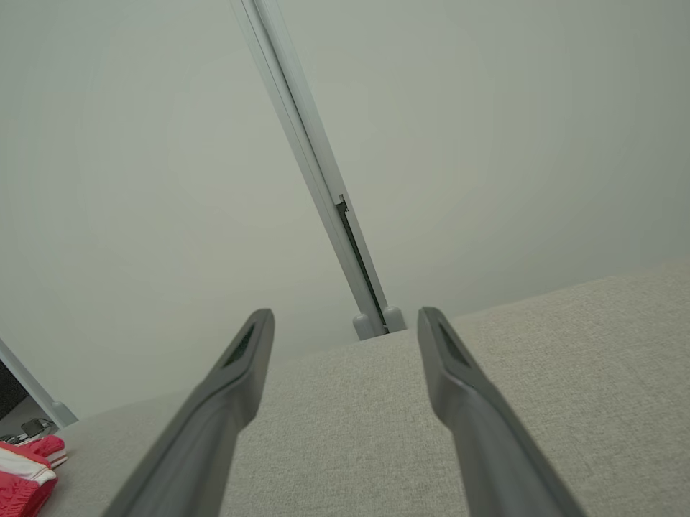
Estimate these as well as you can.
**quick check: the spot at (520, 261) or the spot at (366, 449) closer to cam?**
the spot at (366, 449)

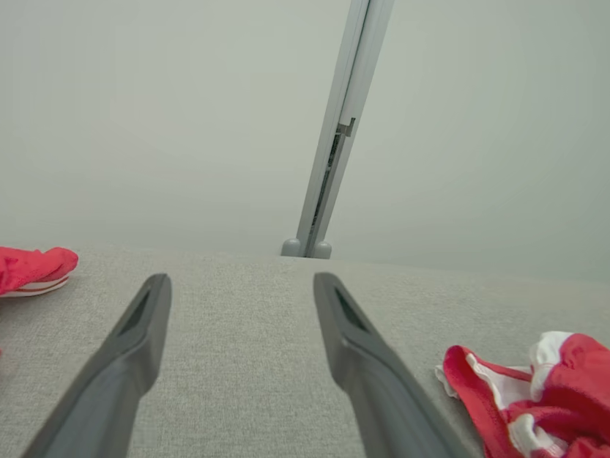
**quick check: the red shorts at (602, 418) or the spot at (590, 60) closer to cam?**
the red shorts at (602, 418)

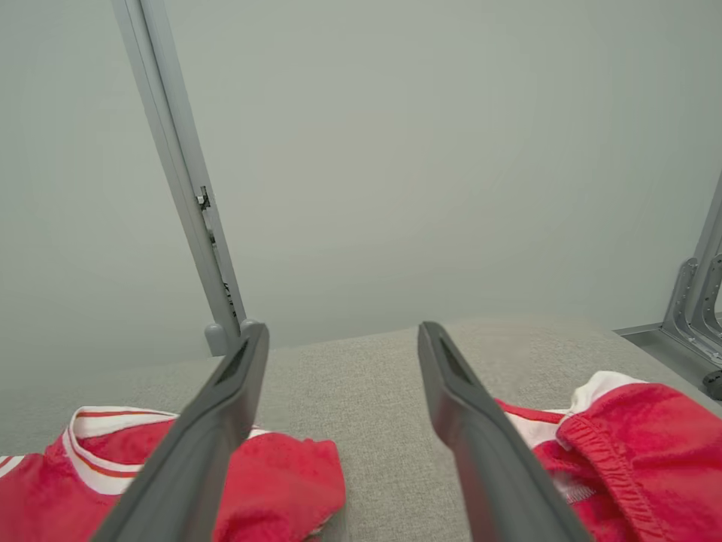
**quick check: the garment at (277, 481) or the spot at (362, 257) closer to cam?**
the garment at (277, 481)

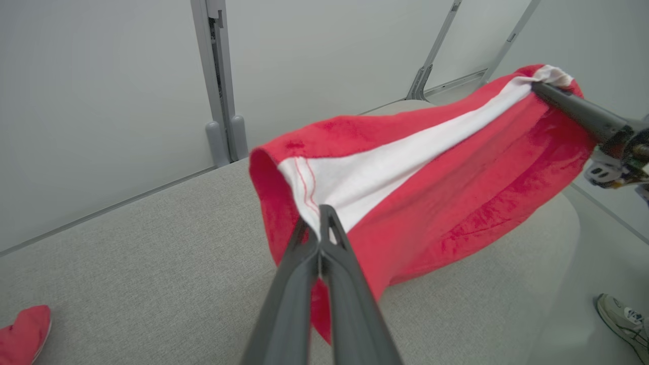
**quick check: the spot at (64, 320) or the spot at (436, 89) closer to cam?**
the spot at (64, 320)

